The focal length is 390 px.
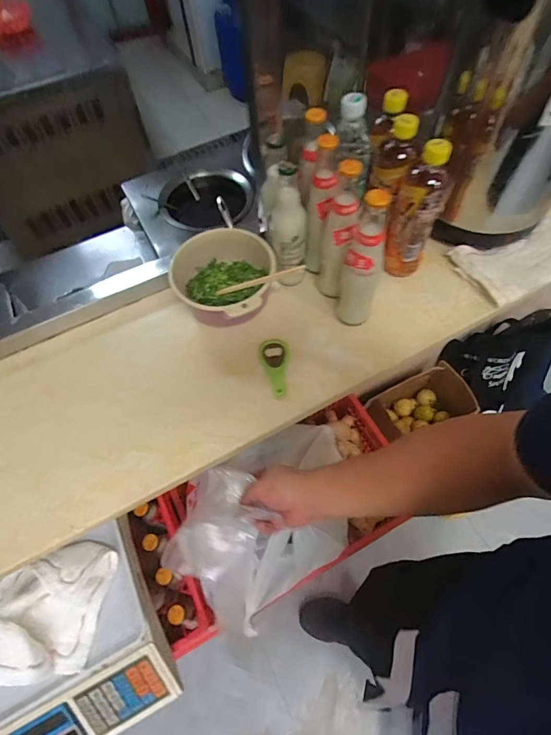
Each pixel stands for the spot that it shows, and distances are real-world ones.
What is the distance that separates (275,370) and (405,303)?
0.253m

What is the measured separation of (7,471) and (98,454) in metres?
0.132

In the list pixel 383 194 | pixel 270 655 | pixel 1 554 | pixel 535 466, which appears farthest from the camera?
pixel 270 655

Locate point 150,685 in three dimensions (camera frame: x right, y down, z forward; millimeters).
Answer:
(-178, 450, 546)

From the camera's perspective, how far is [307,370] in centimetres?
59.8

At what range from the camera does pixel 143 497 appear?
52.1cm

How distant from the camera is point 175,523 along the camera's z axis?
0.693m

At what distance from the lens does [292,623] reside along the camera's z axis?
1.213 metres

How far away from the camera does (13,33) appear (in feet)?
5.367

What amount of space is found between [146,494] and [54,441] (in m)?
0.167

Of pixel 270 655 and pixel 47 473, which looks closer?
pixel 47 473

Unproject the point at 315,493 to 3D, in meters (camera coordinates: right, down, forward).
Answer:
(0.051, 0.162, 0.497)

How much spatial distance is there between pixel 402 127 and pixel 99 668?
842 millimetres

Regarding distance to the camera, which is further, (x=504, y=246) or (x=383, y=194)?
(x=504, y=246)

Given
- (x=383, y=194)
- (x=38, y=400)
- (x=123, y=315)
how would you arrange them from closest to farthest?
1. (x=383, y=194)
2. (x=38, y=400)
3. (x=123, y=315)

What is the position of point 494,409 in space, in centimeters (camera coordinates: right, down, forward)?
(59.4, 11.4, 104.5)

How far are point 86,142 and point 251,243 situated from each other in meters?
1.500

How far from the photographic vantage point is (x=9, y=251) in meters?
2.184

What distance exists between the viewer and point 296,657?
1163 mm

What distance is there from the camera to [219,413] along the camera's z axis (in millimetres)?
568

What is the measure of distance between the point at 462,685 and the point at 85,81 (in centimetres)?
197.3

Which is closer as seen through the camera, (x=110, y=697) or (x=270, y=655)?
(x=110, y=697)

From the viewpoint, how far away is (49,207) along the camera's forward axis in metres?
1.834
